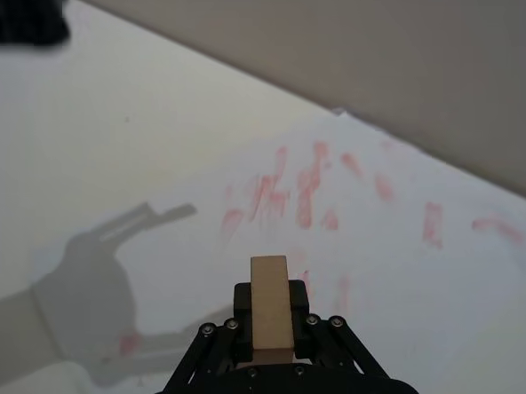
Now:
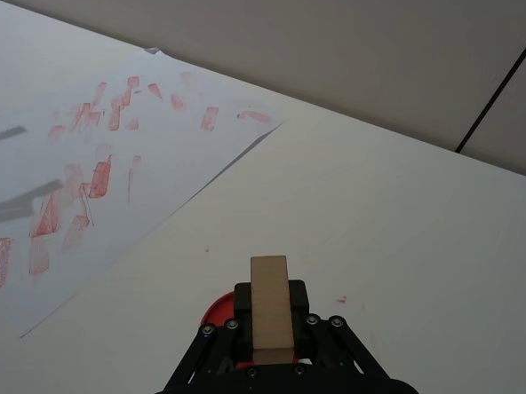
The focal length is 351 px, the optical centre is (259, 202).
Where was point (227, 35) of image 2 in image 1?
[460, 104]
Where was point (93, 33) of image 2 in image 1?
[264, 78]
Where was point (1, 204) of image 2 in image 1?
[169, 338]
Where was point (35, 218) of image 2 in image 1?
hidden
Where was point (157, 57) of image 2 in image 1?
[344, 119]
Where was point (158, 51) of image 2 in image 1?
[344, 112]
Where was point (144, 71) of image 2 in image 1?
[332, 136]
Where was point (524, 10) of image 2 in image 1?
out of view
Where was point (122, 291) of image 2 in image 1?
out of view
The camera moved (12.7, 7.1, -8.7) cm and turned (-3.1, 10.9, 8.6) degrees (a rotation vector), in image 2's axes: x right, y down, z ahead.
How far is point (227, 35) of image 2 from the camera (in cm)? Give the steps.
In image 1: (460, 104)
Lens distortion: small
With the camera's turn undone = (460, 104) rotated by (3.1, -10.9, -8.6) degrees = (365, 69)
Parallax in x = 365 − 227 = 138 px
Pixels from centre = 365 − 259 = 106 px
Depth = (focal length × move right − pixels from centre × move ahead) / parallax = (351 × 12.7 − 106 × (-8.7)) / 138 = (4457.7 − (-922.2)) / 138 = 5379.9 / 138 = 39.0 cm
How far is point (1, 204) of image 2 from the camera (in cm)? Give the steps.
In image 1: (169, 338)
Lens distortion: small
With the camera's turn undone = (169, 338) rotated by (3.1, -10.9, -8.6) degrees = (118, 342)
Parallax in y = 342 − 204 = 138 px
Pixels from centre = 342 − 202 = 140 px
Depth = (focal length × move down − pixels from centre × move ahead) / parallax = (351 × 7.1 − 140 × (-8.7)) / 138 = (2492.1 − (-1218)) / 138 = 3710.1 / 138 = 26.9 cm
